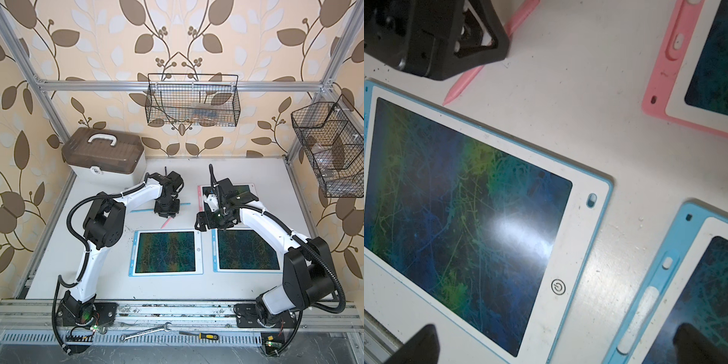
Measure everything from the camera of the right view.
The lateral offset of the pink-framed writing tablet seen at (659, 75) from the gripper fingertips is 2.8in to the right.
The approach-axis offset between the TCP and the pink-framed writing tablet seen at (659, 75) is 4.8in.
